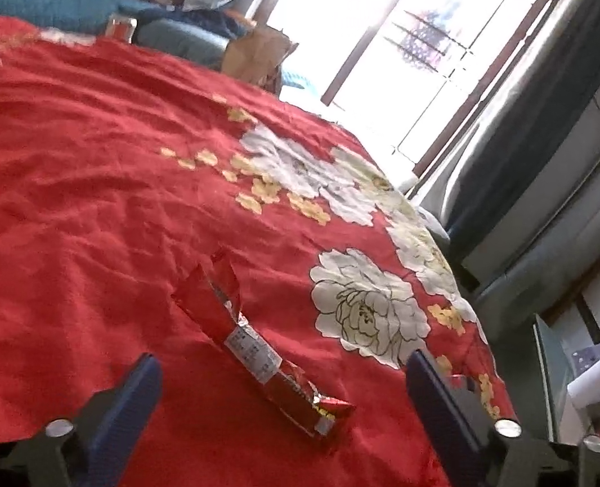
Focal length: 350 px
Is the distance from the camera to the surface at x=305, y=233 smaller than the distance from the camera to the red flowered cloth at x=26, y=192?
Nope
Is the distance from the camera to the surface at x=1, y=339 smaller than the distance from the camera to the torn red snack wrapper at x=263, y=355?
Yep
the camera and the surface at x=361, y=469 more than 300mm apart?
Nope
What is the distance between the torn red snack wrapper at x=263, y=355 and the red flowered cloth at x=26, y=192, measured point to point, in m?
Roughly 0.16m
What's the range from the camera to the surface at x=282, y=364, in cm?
Roughly 15cm
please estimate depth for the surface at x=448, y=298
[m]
Roughly 0.31m
